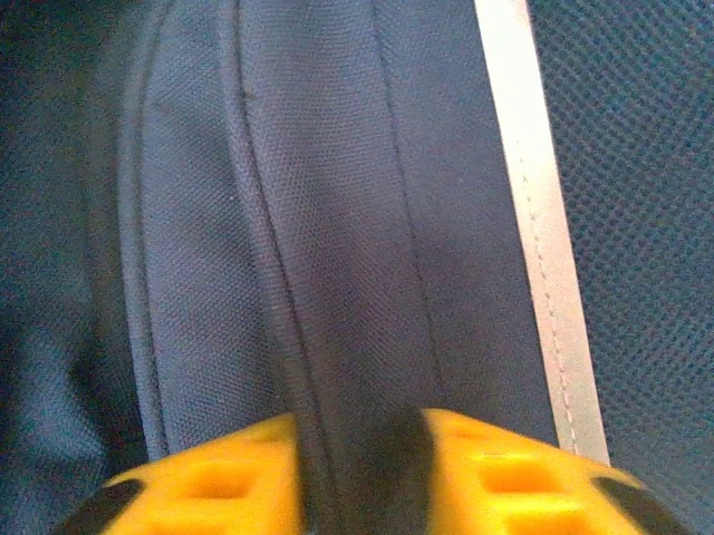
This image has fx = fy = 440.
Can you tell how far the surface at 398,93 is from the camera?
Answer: about 9.3 centimetres
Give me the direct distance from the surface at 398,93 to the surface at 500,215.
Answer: about 3.6 centimetres
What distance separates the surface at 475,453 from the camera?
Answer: about 7.0 centimetres
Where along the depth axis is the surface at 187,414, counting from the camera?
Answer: about 8.9 centimetres
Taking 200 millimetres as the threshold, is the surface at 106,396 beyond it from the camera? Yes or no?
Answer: no
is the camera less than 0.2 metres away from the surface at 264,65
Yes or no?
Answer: yes
